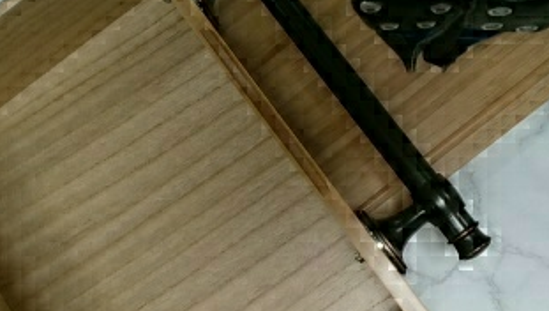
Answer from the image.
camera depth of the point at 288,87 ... 44 cm
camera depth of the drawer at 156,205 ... 44 cm
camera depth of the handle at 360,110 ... 37 cm
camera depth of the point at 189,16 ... 37 cm
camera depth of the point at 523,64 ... 41 cm
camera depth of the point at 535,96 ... 41 cm
